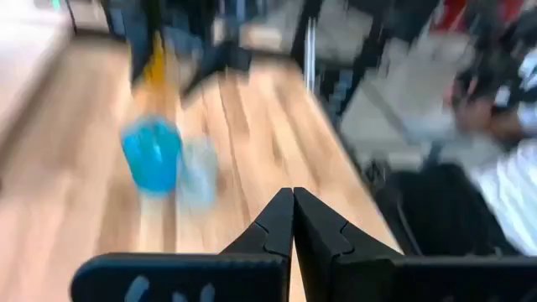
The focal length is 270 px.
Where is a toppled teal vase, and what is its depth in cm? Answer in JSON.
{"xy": [149, 138], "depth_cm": 32.6}
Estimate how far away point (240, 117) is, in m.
0.55
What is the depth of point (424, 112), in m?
2.58
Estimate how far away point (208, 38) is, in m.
0.34
